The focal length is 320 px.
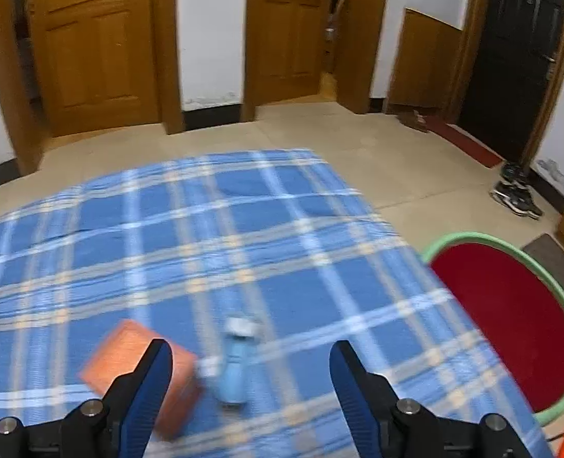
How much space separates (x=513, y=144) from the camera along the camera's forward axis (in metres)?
2.007

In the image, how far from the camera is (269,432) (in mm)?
154

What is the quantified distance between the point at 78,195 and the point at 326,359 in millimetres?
302

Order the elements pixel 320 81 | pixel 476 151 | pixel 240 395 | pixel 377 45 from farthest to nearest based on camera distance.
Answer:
1. pixel 320 81
2. pixel 476 151
3. pixel 377 45
4. pixel 240 395

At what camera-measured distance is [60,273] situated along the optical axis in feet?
0.721

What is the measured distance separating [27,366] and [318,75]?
2607mm

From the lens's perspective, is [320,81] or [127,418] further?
[320,81]

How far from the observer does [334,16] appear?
8.597ft

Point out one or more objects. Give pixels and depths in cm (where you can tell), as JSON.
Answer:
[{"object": "basin", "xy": [510, 315], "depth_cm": 35.3}, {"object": "blue plaid tablecloth", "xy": [289, 243], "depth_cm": 27.4}, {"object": "orange box", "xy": [136, 361]}, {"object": "small light-blue wrapper", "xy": [236, 361], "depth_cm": 18.2}]

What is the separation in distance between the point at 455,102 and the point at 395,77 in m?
0.764

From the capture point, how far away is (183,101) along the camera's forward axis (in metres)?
1.589

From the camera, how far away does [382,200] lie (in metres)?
1.356

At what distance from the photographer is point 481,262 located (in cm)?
35.5

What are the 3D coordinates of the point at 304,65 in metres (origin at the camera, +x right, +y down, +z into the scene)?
(0.194, -1.251, 2.182)

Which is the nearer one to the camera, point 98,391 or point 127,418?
point 127,418

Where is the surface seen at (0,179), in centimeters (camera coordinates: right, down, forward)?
(-155.7, -34.0, 122.9)

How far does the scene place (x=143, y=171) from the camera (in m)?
0.325

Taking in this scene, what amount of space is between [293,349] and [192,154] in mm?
1460
